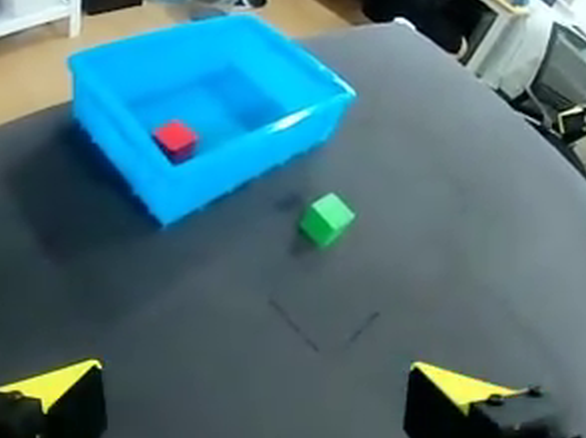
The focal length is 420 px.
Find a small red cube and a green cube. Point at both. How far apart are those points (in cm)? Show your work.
Small red cube: at (176, 138), depth ≈ 34.6 cm
Green cube: at (325, 218), depth ≈ 34.1 cm
Difference in the image plane ≈ 14.1 cm
Depth difference = 34.6 − 34.1 = 0.5 cm
Total distance = √(difference in the image plane² + depth difference²) = √(14.1² + 0.5²) = 14.1 cm
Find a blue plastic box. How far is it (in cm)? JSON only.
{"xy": [260, 102], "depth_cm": 45.6}
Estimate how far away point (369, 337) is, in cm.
31.7
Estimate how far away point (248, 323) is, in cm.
29.8
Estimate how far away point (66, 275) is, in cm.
28.3
